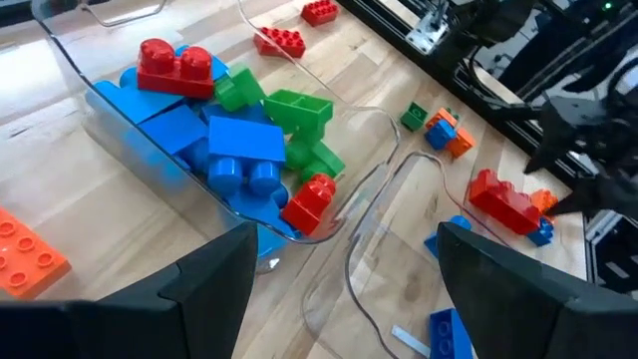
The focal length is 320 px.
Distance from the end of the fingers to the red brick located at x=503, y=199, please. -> The separation between the fingertips and the red brick located at x=503, y=199 measures 40.0 centimeters.
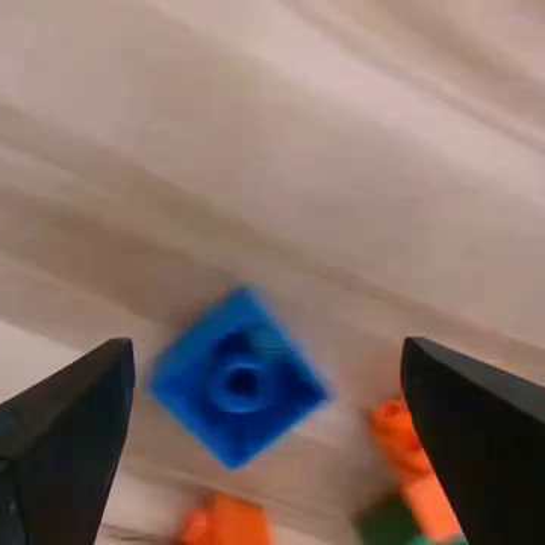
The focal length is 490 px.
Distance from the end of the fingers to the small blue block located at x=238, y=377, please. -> The separation between the fingertips and the small blue block located at x=238, y=377 measures 3.3 centimeters.
